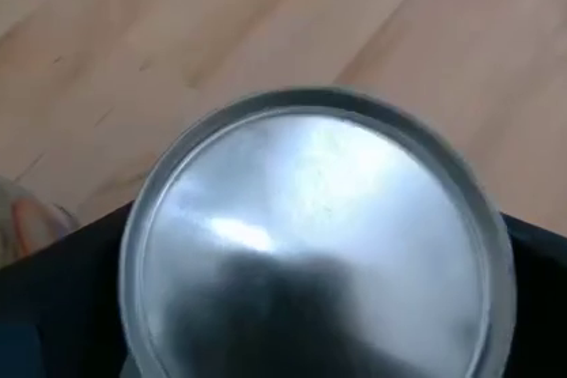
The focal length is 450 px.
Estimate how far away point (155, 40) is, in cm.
21.0
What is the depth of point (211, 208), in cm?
8.0
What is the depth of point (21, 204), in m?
0.120
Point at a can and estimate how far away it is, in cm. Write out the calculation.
Pixel: (317, 254)
Opposite edges: (125, 233), (506, 231)
Span in pixels = sqrt((506 - 125)^2 + (233 - 231)^2) = 381 px
Real span: about 6.7 cm
Distance = focal length * real span / span in pixels = 450 * 6.7 / 381 = 7.9 cm
